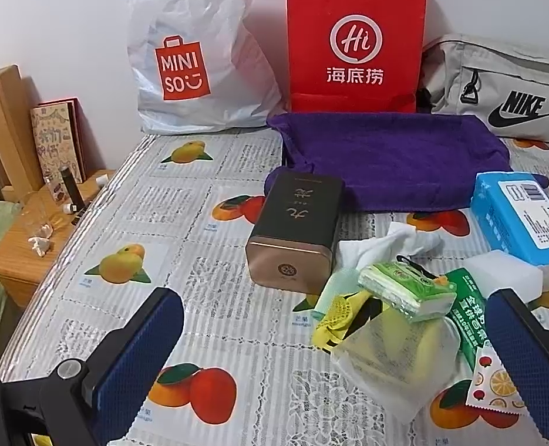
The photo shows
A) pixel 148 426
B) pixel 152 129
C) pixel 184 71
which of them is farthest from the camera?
pixel 152 129

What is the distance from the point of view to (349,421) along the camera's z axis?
0.850 feet

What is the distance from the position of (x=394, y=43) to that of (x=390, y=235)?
1.188 ft

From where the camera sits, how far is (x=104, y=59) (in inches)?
27.71

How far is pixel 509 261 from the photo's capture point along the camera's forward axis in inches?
11.92

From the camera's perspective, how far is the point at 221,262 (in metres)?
0.400

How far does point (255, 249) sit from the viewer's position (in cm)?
33.7

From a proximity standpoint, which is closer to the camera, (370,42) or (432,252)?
(432,252)

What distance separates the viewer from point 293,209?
362 millimetres

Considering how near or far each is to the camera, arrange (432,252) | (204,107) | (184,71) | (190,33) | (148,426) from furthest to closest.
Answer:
(204,107) > (184,71) > (190,33) > (432,252) > (148,426)

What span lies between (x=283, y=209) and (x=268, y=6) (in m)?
0.466

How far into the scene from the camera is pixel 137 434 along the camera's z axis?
0.839ft

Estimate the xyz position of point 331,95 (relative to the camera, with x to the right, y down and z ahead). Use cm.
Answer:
(9.6, -22.1, 59.5)

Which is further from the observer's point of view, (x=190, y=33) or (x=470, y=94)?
(x=470, y=94)

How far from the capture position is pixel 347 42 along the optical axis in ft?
1.721

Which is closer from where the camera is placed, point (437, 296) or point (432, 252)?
point (437, 296)

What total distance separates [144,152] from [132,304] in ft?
1.040

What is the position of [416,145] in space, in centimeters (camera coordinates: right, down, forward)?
(22.8, -12.4, 54.4)

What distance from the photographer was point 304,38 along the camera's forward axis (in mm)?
535

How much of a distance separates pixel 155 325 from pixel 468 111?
2.056 feet

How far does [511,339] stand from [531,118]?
2.079ft

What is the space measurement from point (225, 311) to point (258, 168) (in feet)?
0.808

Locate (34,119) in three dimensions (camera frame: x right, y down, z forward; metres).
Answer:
(-0.652, -0.248, 0.779)
